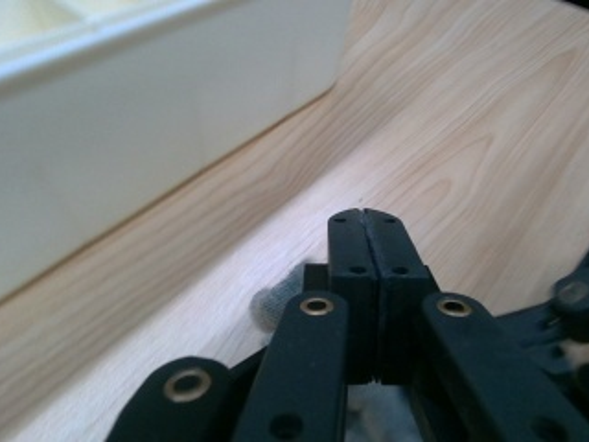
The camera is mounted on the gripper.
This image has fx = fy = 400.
depth from camera for the spot at (485, 277)
Answer in centimeters. Tell me briefly.
Somewhere near 16.1 centimetres.
depth from camera for the spot at (17, 137)
Answer in centimeters. Tell me briefly.
Somewhere near 11.4 centimetres.
depth from camera for the spot at (381, 350)
Answer in centimeters. Tell me briefly.
Somewhere near 7.9 centimetres.
depth from camera for the spot at (48, 150)
Answer in centimeters. Tell me briefly.
Somewhere near 12.3 centimetres.
depth from camera for the spot at (407, 183)
Answer in centimeters. Tell me briefly.
Somewhere near 19.2 centimetres.
depth from camera for the spot at (280, 72)
Answer in centimeters. Tell me briefly.
Somewhere near 18.4 centimetres.
